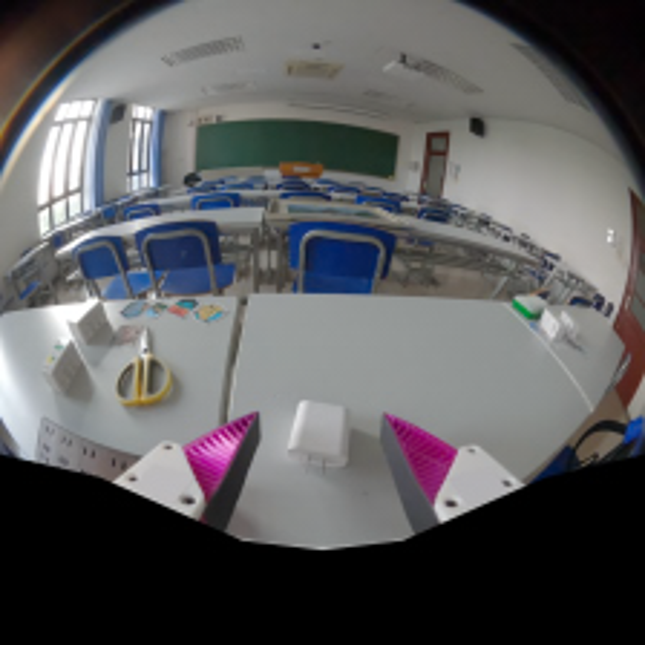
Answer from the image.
Question: What's the depth to point (511, 208)? No need to be exact. Don't use digits.
Answer: Three hundred seventeen centimetres

Question: Who's farther from the camera here, point (289, 263) or point (418, 211)?
Answer: Point (418, 211)

Question: Camera distance of point (424, 179)? No need to be exact. Don't use digits.
Answer: Five hundred seventy-one centimetres

Question: How far is point (525, 372) from me, looking through this camera? No need to be exact. Don't use digits.
Answer: Thirty-one centimetres

Question: How far would I have to move to get from point (470, 223) to point (289, 263) in a straight line? No need to be exact. Don't use digits.
Answer: Four hundred thirty-three centimetres

Question: What's the 3D distance point (456, 205) to point (511, 208)? No need to be exact. Don't use digits.
Answer: One hundred nineteen centimetres

Question: Camera distance of point (470, 223)? No need to be exact. Don't use digits.
Answer: Three hundred seventy-eight centimetres

Question: what depth is point (456, 205) at
No need to be exact. Don't use digits.
Answer: Four hundred six centimetres

